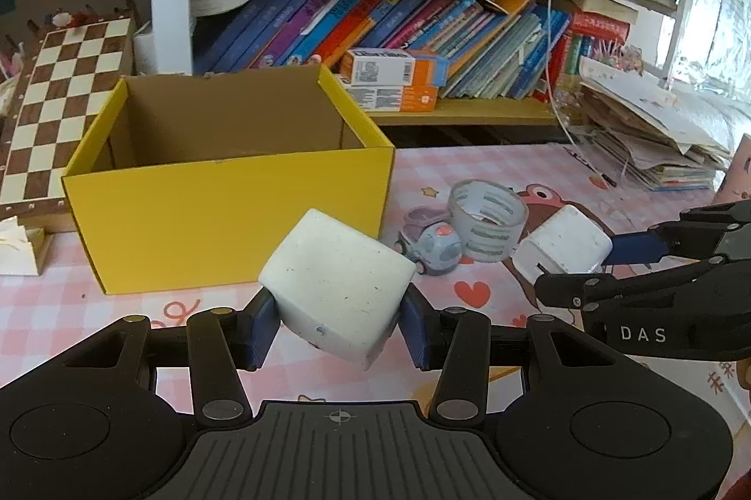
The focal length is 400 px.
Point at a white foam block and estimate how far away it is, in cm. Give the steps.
Position in the image: (334, 282)
Opposite edges: (272, 252), (397, 322)
Span in the image = √((397 - 272)² + (322 - 252)²) = 143 px
Actual span ≈ 5.2 cm
Depth = focal length × actual span / span in the image = 400 × 5.2 / 143 = 14.5 cm
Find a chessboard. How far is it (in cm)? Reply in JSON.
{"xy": [61, 109], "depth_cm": 35.1}
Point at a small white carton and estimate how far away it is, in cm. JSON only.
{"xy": [8, 248], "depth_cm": 27.2}
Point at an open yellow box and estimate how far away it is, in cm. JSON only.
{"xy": [228, 212], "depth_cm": 27.6}
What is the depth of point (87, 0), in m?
0.549
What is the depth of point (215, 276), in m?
0.307
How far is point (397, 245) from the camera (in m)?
0.367
